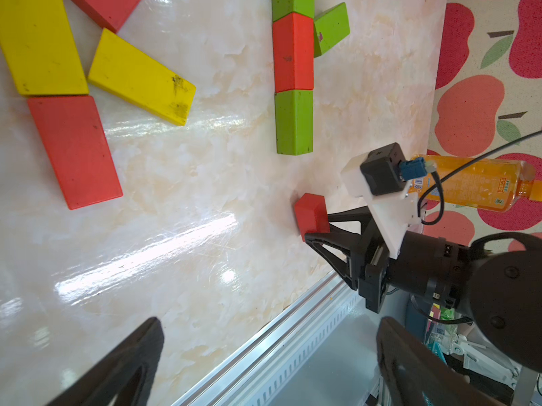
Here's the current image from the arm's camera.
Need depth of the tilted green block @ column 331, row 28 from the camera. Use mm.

236 mm.

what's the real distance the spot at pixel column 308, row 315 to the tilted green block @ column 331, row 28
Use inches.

14.4 in.

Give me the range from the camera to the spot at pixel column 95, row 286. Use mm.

166 mm.

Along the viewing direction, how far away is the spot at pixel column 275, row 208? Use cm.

27.3 cm.

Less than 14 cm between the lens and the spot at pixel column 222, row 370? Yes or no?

No.

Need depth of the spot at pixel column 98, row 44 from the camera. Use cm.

14.1 cm.

